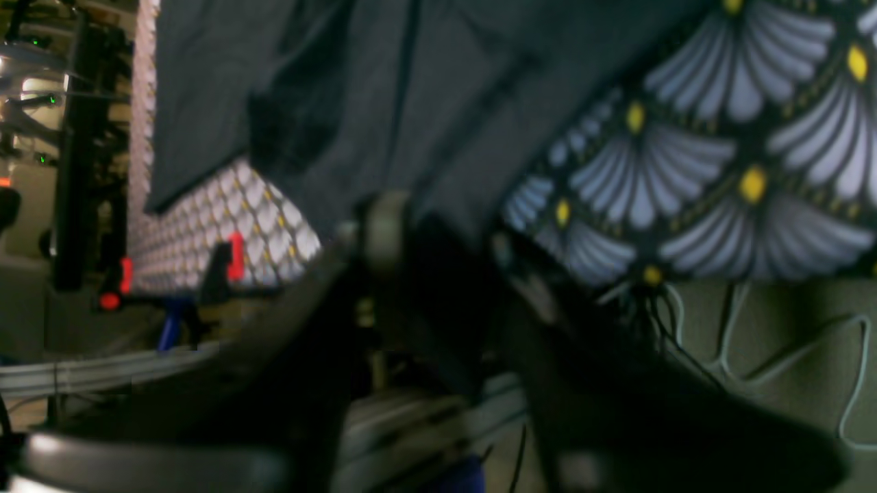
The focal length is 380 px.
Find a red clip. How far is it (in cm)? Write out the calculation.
Pixel: (236, 268)
Edges: (236, 232), (236, 281)
Apparent span = 281 − 232 = 49 px
Actual span ≈ 3.5 cm
Distance from the camera = focal length × actual span / apparent span = 380 × 3.5 / 49 = 27.1 cm
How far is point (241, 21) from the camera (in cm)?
26.5
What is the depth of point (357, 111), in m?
0.166
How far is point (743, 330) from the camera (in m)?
0.652
